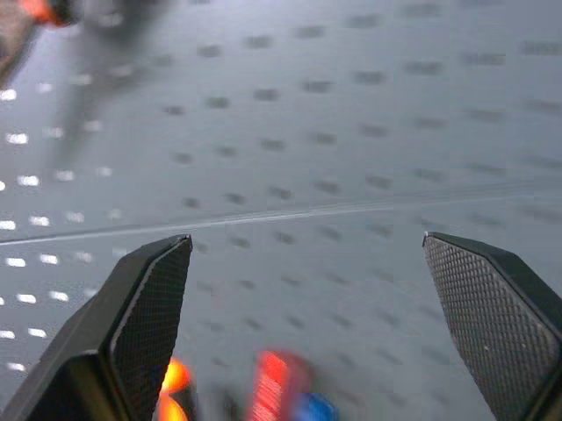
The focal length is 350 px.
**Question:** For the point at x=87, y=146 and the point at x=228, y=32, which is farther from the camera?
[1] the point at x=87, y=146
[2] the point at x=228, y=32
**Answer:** 1

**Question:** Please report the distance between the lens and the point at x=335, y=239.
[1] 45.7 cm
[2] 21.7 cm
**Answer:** 2

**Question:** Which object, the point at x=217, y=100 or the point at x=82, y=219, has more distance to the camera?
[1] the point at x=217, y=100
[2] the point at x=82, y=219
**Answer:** 2

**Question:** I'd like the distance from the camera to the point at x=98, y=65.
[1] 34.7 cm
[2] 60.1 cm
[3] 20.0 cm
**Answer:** 3

